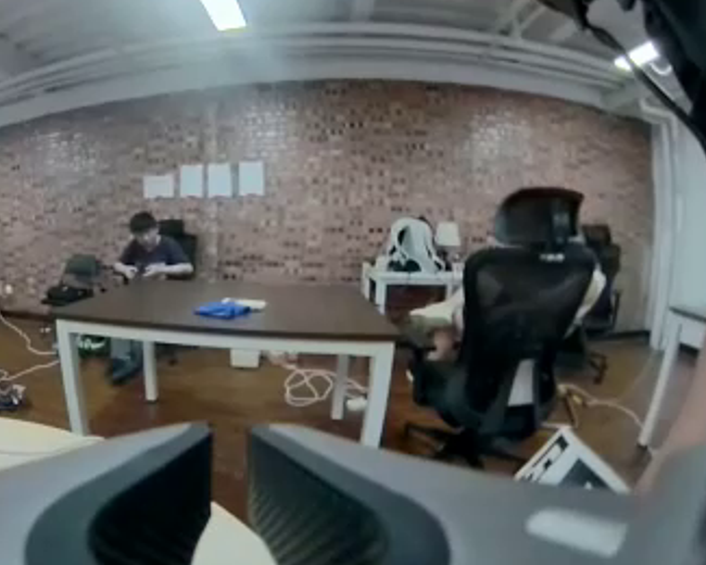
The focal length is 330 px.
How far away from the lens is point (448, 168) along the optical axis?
3.004 m

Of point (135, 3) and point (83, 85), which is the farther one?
point (83, 85)

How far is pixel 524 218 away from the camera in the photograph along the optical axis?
0.998 metres

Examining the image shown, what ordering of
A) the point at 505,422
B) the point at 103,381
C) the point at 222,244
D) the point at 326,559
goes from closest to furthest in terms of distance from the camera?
1. the point at 326,559
2. the point at 505,422
3. the point at 103,381
4. the point at 222,244

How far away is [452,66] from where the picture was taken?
2866 millimetres

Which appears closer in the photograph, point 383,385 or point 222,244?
point 383,385

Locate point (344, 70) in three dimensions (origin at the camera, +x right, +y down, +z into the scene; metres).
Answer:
(0.035, -1.839, 2.667)

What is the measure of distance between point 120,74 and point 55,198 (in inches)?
56.52

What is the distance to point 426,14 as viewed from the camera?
2.617 metres

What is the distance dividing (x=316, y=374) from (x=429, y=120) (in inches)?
92.68

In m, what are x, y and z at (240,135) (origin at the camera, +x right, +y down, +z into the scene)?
(-0.904, -1.285, 2.578)

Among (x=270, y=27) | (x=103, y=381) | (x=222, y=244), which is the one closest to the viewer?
(x=103, y=381)

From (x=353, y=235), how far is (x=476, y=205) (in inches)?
46.53

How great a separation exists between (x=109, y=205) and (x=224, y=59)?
5.735ft

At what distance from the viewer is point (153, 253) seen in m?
2.046

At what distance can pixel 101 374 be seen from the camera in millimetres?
1722

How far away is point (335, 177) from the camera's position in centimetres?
281.5

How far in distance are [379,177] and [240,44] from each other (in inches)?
62.53

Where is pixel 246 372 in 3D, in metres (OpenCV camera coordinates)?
(-0.711, 0.646, 2.195)

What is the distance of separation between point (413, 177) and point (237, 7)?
1960 mm

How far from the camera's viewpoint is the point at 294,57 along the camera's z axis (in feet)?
8.380

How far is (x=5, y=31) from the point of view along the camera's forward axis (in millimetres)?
1279

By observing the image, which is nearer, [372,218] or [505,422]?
[505,422]
